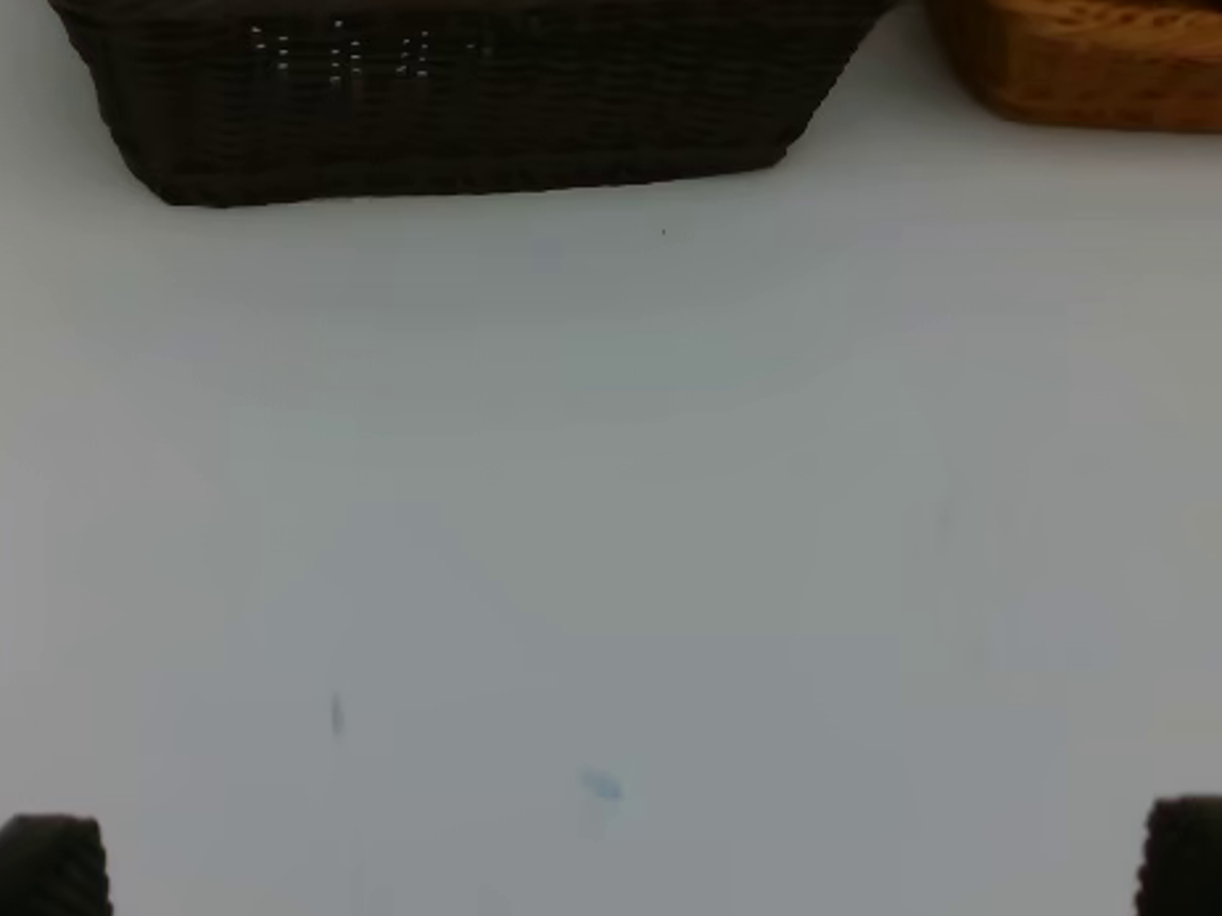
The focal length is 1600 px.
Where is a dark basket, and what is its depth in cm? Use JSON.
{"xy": [460, 77], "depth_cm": 50.5}
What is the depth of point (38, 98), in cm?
55.4
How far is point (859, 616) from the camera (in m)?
0.475
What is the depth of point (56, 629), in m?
0.424
